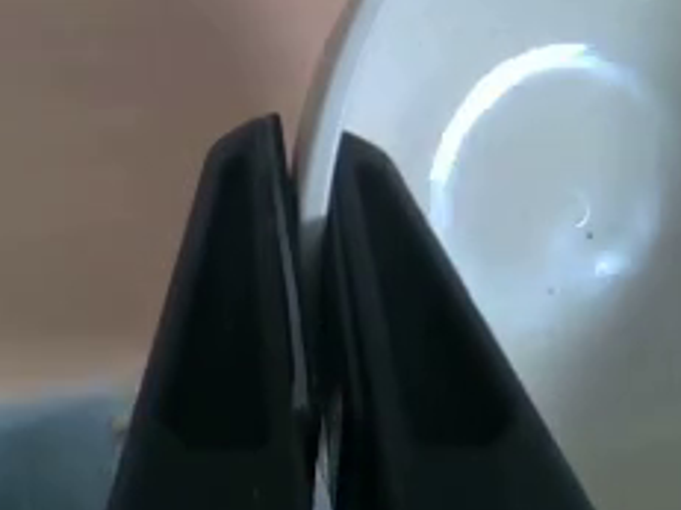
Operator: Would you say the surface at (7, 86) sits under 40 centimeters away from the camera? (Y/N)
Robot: Y.
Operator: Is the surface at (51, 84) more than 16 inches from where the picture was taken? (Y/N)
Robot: N.
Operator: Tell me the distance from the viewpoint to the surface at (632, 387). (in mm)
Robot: Around 172 millimeters.
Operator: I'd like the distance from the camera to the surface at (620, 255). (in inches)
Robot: Around 6.8 inches.
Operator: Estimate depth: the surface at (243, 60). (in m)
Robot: Around 0.235 meters.
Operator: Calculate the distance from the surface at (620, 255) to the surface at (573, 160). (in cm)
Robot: Around 1.8 centimeters.
